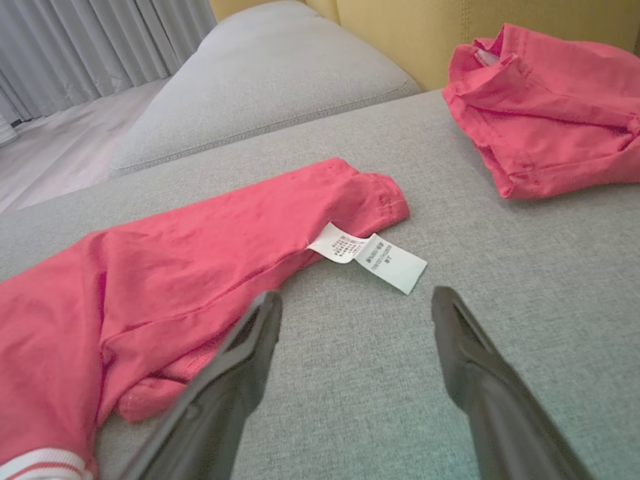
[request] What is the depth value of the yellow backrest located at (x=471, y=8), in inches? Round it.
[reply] 20 inches.
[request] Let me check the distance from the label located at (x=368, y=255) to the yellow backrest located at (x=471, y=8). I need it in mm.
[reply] 494 millimetres.
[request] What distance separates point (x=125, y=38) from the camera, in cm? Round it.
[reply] 340 centimetres.
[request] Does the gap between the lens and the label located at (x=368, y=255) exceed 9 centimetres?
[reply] Yes.
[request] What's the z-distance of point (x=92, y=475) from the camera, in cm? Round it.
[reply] 15 centimetres.
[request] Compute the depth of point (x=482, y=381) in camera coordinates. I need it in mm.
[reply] 72 millimetres.
